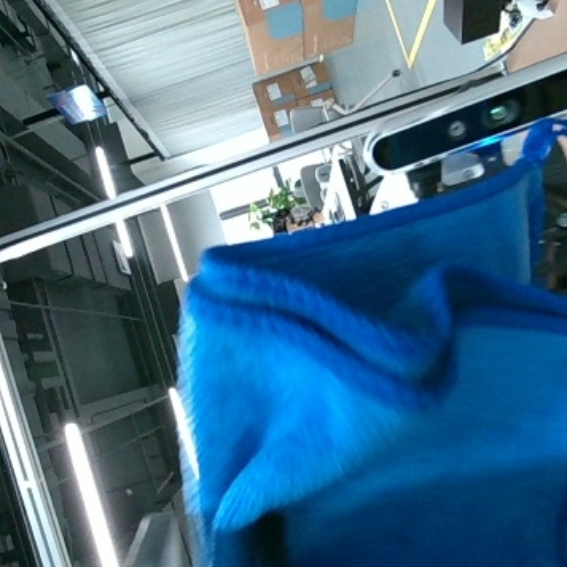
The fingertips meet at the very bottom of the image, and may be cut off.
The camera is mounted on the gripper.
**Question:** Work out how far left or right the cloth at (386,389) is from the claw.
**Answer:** For the cloth at (386,389): 3.7 cm right.

